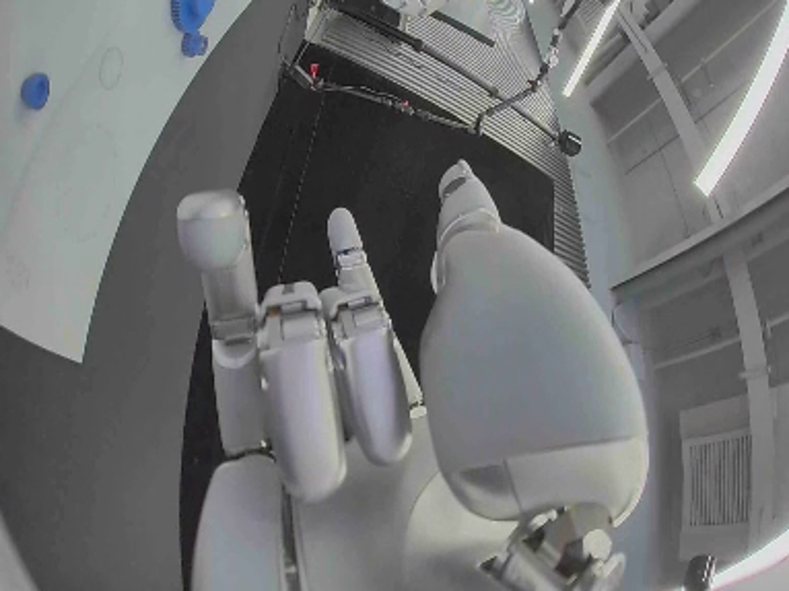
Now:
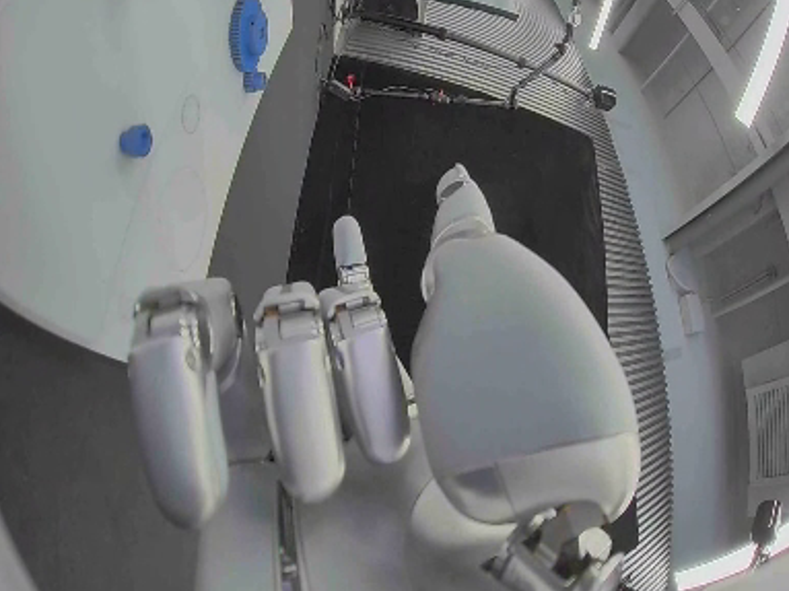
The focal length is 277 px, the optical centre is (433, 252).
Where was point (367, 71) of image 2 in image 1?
[336, 65]
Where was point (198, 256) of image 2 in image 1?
[103, 225]
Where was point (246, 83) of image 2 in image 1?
[184, 45]
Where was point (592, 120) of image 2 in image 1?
[555, 163]
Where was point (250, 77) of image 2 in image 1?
[190, 39]
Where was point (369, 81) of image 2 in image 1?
[336, 75]
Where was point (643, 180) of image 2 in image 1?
[597, 229]
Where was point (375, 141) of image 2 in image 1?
[333, 138]
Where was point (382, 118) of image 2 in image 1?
[343, 116]
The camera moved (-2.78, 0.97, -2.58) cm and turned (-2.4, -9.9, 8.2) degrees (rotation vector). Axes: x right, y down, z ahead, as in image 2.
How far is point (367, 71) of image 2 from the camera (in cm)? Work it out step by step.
Match in image 1: (336, 65)
Lens distortion: too large to triangulate
Depth by eye ≈ 104.1 cm
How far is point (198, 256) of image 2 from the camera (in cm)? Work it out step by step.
Match in image 1: (103, 225)
Lens distortion: too large to triangulate
Depth by eye ≈ 18.8 cm
